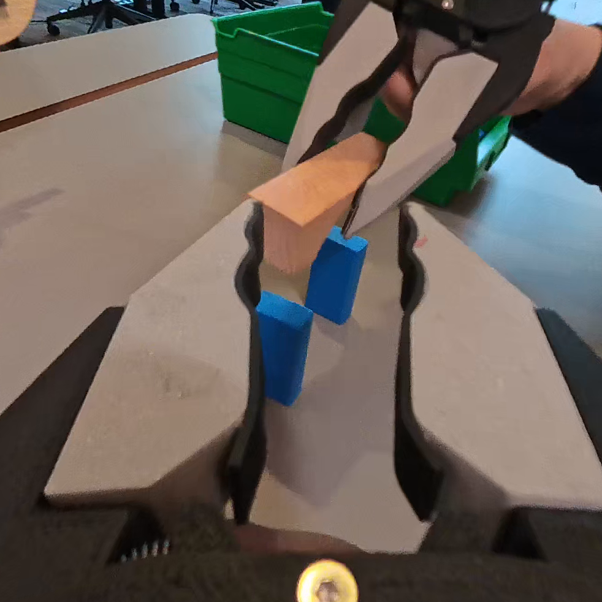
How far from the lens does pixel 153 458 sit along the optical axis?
0.071m

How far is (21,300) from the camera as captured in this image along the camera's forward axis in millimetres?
309

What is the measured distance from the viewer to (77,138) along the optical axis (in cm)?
46.6

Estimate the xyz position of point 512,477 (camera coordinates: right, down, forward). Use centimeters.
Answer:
(2.8, 2.3, 6.6)

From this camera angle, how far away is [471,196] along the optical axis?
47.9 cm

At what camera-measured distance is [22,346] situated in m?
0.285

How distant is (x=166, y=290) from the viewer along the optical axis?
0.324 ft

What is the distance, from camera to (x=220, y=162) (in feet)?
1.525

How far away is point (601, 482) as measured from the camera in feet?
0.212

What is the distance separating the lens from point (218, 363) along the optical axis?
84 mm
